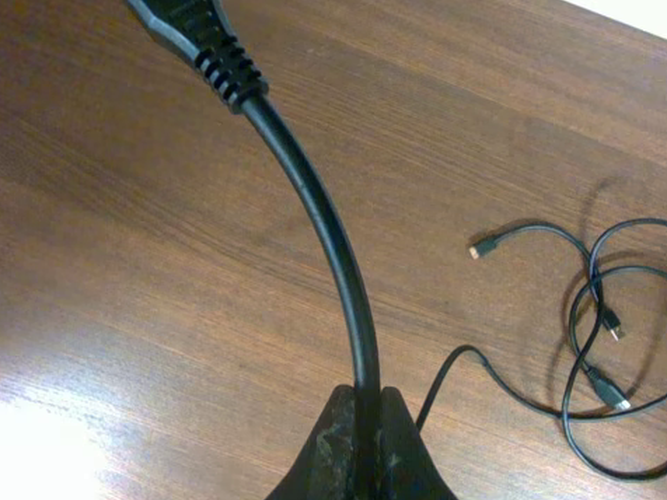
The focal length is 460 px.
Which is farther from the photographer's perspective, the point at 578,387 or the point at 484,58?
the point at 484,58

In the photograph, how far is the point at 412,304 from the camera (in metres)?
0.468

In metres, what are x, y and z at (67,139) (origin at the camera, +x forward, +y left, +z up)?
(0.513, 0.283, 0.119)

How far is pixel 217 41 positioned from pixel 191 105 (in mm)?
459

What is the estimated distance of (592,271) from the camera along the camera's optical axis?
457 mm

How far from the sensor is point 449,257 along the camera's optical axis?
47.1 centimetres

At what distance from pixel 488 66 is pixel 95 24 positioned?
44.2 centimetres

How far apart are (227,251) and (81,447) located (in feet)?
0.785

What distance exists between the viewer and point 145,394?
1.552 feet

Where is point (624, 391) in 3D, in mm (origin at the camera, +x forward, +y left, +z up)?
(442, -301, -147)

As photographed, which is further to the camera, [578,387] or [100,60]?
[100,60]

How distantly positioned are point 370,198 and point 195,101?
21.9 centimetres

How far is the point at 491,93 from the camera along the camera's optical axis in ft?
1.615

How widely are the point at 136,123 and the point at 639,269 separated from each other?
564 mm

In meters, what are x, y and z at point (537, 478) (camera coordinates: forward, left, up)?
(0.438, -0.205, -0.230)

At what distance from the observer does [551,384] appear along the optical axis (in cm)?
44.8

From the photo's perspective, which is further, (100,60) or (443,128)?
(100,60)

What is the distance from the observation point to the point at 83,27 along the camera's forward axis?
1.739 ft

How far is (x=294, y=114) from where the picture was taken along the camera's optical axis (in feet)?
1.647

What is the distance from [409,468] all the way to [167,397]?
46.1cm

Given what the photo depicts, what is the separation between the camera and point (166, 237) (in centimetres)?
49.2
